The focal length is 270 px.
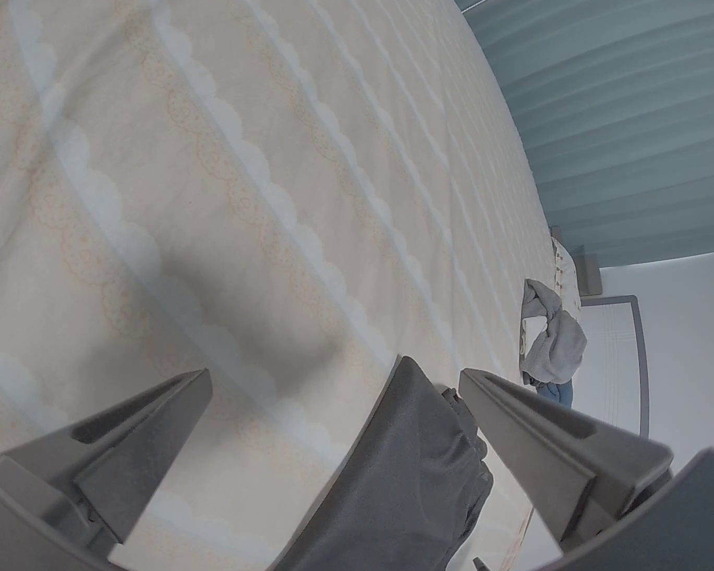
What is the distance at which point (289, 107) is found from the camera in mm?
149

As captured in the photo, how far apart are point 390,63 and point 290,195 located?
231mm

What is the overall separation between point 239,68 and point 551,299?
2.379ft

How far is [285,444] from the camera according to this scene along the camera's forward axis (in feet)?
0.46

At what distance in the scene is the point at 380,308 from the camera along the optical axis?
0.20 metres

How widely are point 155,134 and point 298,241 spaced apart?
95 mm

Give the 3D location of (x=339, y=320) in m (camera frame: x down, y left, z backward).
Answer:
(0.023, 0.011, -0.175)

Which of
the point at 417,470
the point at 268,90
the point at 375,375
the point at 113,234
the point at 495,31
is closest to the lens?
the point at 113,234

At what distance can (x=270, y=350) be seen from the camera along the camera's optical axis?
13.8 centimetres

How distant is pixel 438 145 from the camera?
29.9cm

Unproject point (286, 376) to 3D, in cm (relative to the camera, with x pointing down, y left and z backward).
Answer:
(5.1, 3.8, -14.4)

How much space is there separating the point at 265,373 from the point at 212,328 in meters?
0.04

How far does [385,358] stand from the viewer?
208 mm

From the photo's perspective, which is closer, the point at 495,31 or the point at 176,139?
the point at 176,139

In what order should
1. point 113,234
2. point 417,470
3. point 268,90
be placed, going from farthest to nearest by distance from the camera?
1. point 417,470
2. point 268,90
3. point 113,234

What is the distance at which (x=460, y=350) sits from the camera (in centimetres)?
30.8

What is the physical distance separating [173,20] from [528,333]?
68.5 centimetres

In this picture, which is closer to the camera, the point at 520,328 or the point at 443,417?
the point at 443,417

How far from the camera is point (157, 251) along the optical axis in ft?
0.32

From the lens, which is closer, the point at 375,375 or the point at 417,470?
the point at 375,375

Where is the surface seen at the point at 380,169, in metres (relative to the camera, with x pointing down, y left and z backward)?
(-0.096, -0.021, -0.214)

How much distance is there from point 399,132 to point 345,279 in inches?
6.50

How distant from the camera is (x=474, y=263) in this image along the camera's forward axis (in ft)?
1.15
